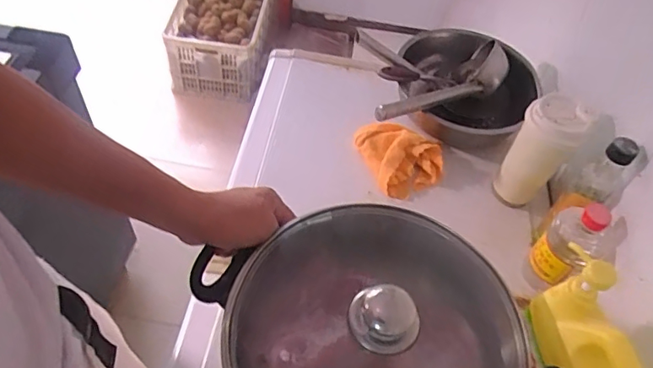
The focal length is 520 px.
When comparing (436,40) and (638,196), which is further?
(436,40)

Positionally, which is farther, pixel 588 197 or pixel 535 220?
pixel 535 220

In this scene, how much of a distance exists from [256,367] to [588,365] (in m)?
0.327

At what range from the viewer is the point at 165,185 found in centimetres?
51.4

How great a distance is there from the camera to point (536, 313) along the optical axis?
0.576m

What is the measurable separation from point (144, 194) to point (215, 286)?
0.117 meters

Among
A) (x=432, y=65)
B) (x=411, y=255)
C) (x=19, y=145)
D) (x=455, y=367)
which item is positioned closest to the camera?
(x=19, y=145)

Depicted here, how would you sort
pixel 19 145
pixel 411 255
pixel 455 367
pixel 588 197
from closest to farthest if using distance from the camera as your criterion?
1. pixel 19 145
2. pixel 455 367
3. pixel 411 255
4. pixel 588 197

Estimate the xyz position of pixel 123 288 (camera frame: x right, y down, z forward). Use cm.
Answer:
(-65.4, 33.6, 167.4)

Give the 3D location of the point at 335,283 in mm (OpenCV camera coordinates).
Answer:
(10, 113, 592)

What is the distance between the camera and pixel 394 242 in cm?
63.5

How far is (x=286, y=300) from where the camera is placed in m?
0.600

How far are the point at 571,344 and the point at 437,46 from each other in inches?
27.39

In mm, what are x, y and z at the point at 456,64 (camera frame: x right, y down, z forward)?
(259, -239, 1039)

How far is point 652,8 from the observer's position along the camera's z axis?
1289mm

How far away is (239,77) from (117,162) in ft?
5.616

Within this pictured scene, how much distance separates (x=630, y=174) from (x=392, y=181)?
13.42 inches

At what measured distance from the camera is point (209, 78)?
214.2 cm

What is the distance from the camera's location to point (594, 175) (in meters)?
0.698

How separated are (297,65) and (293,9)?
64.53 inches

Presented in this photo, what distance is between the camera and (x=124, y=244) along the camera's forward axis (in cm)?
163.5

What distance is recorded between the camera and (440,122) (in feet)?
2.895

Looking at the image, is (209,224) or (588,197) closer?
(209,224)
